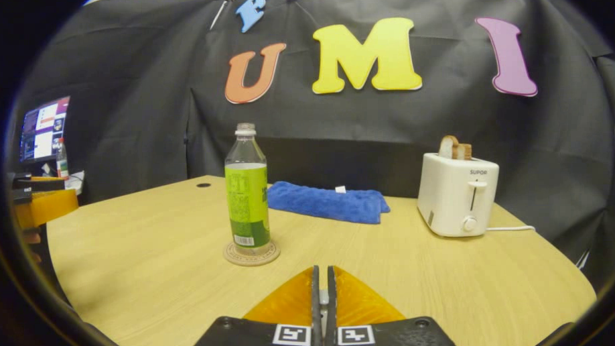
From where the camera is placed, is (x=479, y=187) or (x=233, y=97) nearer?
(x=479, y=187)

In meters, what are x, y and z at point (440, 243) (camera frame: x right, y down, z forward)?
(0.236, 0.145, 0.309)

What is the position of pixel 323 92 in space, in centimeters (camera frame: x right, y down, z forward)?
(4.8, -30.3, 66.5)

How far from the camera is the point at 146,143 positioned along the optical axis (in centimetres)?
86.3

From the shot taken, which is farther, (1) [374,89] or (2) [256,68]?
(2) [256,68]

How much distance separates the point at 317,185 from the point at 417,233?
0.40 meters

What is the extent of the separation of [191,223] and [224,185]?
366 mm

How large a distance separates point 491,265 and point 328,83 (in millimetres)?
707

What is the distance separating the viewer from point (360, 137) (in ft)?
2.02

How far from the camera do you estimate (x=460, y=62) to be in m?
0.41

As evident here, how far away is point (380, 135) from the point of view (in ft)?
1.92

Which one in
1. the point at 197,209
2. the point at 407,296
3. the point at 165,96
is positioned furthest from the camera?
the point at 165,96

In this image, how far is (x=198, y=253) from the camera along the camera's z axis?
0.942ft

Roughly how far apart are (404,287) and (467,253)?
15.8 centimetres

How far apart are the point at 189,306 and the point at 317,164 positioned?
0.59m

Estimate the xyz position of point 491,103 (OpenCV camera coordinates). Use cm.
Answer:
(49.8, -22.1, 39.1)

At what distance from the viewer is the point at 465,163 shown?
0.30 metres

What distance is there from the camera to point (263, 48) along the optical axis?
2.577ft

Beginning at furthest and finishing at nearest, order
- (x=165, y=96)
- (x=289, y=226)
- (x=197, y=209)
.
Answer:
(x=165, y=96), (x=197, y=209), (x=289, y=226)

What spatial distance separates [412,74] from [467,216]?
472 millimetres

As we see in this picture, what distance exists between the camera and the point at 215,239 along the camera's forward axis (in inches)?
13.56

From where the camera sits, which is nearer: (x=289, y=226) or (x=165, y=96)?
(x=289, y=226)

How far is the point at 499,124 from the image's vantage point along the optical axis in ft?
1.29
